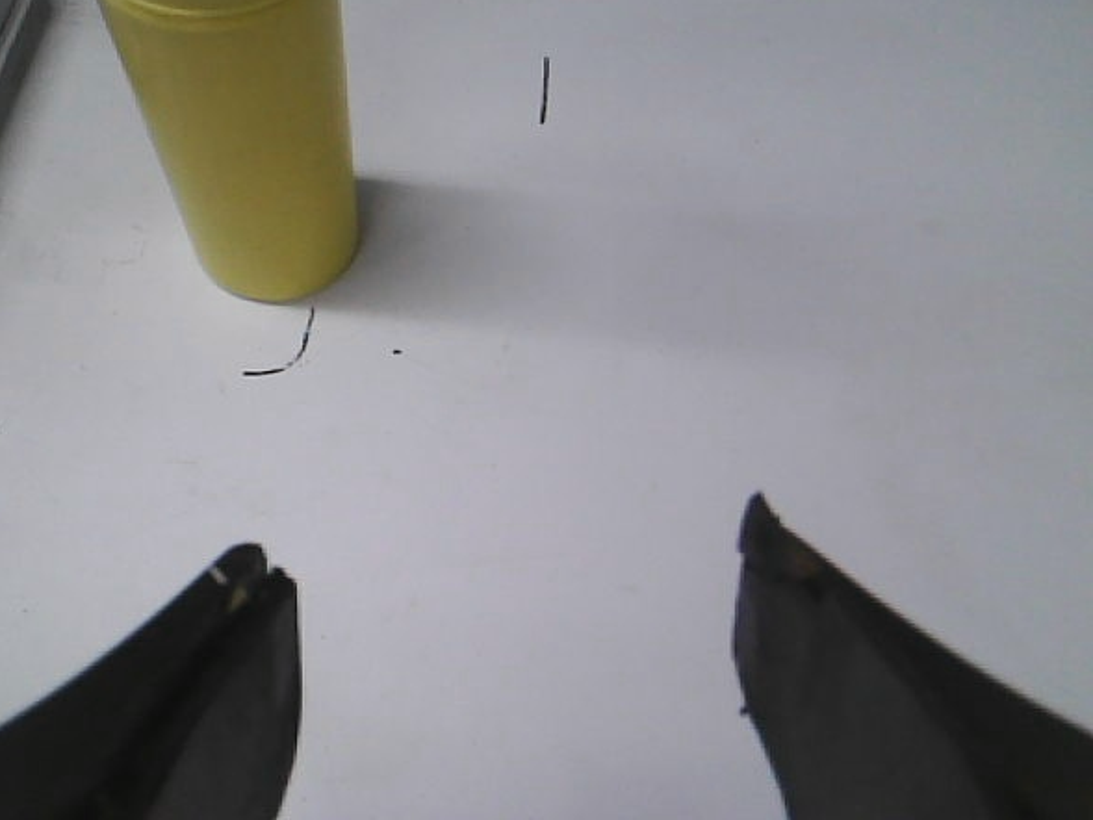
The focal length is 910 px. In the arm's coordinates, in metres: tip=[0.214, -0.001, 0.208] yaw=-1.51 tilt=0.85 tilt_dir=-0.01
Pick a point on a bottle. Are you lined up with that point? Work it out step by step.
Bottle: pixel (225, 23)
Spot straight below the gripper: (474, 744)
Error right in the picture ≈ -0.064 m
Error up in the picture ≈ 0.150 m
Picture right, in the arm's axes = (cos(yaw), sin(yaw)) = (cos(-1.51), sin(-1.51)) = (0.061, -0.998)
Picture up, in the arm's axes = (-sin(yaw), cos(yaw)) = (0.998, 0.061)
Move = error right × picture right + error up × picture up = -0.064 × (0.061, -0.998) + 0.150 × (0.998, 0.061) = (0.146, 0.073) m
Goal = tip + move = (0.214, -0.001) + (0.146, 0.073) = (0.360, 0.072) m
Distance to move = √(0.146² + 0.073²) = 0.163 m
Lined up (within 0.02 m)? 0.163 ≥ 0.02, so no
